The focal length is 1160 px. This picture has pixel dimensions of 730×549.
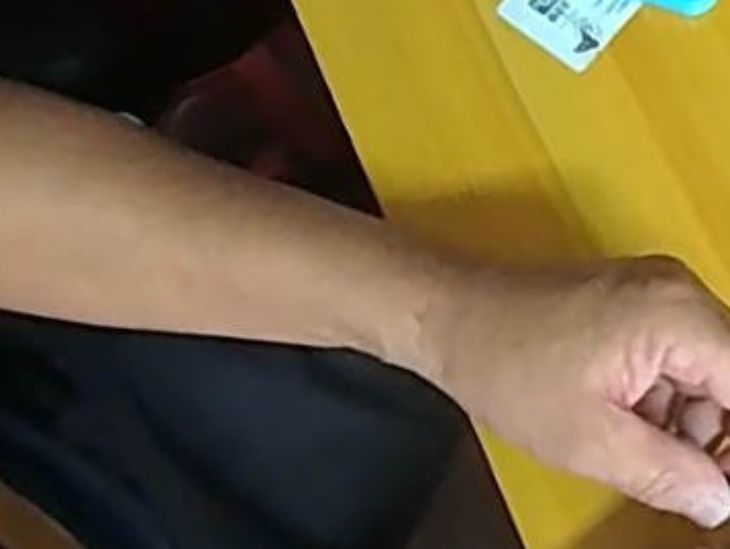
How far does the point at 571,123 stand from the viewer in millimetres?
499

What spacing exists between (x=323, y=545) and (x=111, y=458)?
10.5 centimetres

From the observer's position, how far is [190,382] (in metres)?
0.539

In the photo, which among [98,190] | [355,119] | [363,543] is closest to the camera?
[98,190]

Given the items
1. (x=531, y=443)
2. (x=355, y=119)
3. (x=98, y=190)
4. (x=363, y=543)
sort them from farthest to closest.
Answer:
(x=363, y=543) → (x=355, y=119) → (x=98, y=190) → (x=531, y=443)

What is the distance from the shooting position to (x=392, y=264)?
39.1 cm

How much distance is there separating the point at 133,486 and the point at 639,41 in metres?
0.294

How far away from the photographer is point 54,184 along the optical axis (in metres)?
0.408

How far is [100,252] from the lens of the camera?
0.405 metres

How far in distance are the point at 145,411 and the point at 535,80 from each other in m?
0.225

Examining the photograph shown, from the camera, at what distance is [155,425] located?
0.530 m

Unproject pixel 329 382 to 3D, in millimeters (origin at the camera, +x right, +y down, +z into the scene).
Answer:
(-17, 52, 574)

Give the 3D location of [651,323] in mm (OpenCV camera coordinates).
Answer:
(89, 15, 358)

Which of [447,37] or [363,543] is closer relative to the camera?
[447,37]

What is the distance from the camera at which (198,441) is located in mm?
536

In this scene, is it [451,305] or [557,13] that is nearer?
[451,305]

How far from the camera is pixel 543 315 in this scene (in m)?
0.368

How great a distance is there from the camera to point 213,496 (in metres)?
0.534

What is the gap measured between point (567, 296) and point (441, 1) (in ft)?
0.637

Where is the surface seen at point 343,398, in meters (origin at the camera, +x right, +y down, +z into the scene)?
(-0.010, 0.060, 0.575)

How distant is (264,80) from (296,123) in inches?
1.56

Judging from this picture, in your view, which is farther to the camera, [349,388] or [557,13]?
[349,388]

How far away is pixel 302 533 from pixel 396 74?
214 mm
